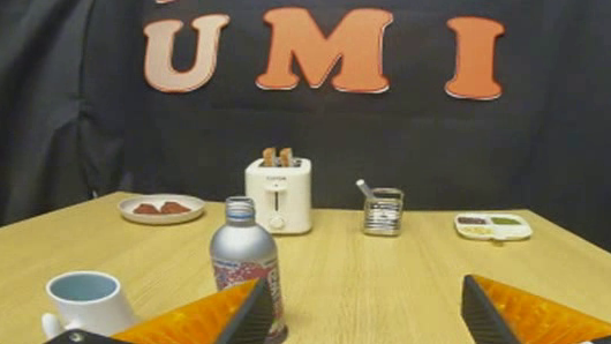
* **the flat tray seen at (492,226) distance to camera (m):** 0.694
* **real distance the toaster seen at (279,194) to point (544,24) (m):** 0.885
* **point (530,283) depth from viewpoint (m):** 0.417
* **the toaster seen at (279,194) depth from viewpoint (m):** 0.680
